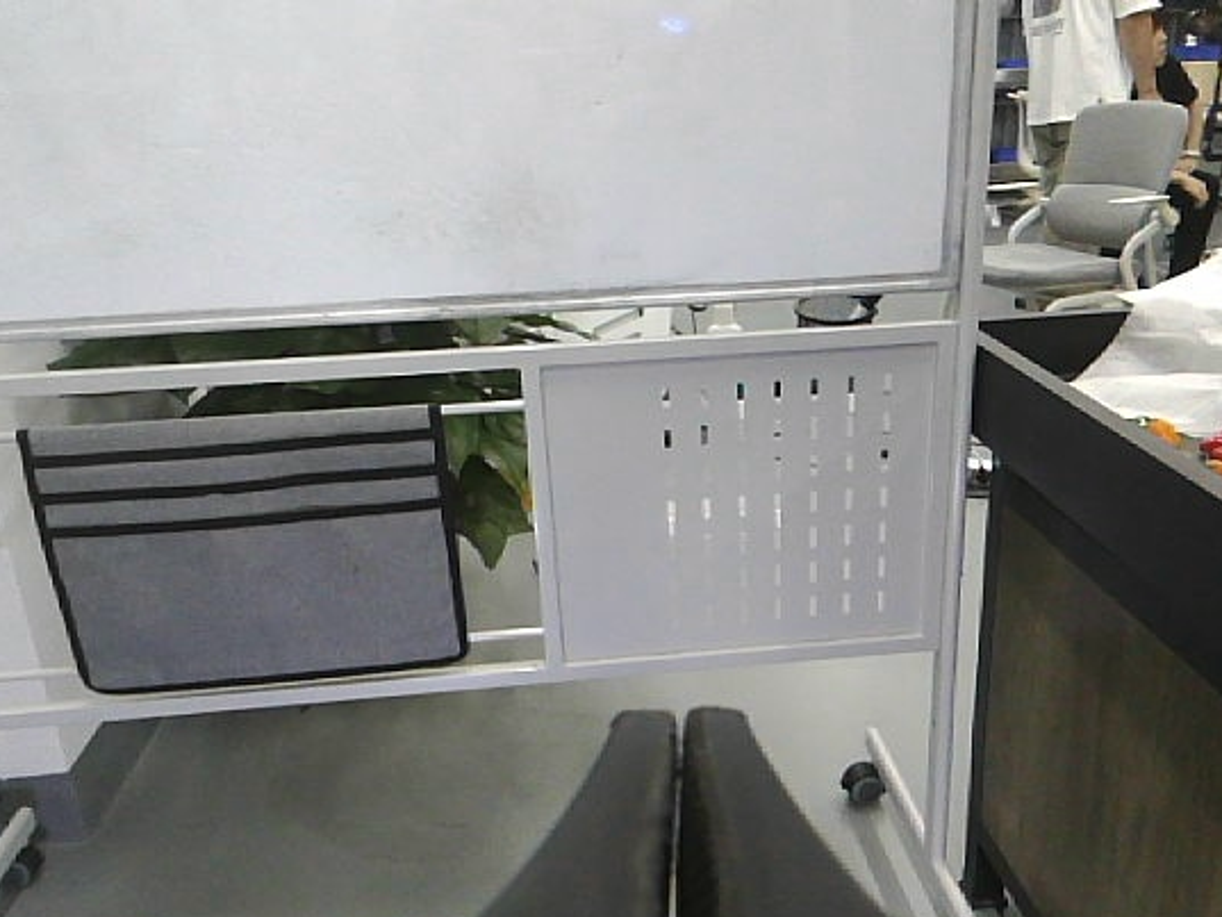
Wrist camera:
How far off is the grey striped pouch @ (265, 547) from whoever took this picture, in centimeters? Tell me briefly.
Along the camera's viewing axis, the grey striped pouch @ (265, 547) is 115.8 centimeters out.
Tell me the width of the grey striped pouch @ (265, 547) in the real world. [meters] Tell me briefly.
The width of the grey striped pouch @ (265, 547) is 0.401 meters.
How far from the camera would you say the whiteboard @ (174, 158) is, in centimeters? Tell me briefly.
From the lens, the whiteboard @ (174, 158) is about 103.2 centimeters away.
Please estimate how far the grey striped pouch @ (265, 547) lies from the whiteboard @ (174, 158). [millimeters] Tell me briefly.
Measured point to point, the grey striped pouch @ (265, 547) and the whiteboard @ (174, 158) are 382 millimeters apart.
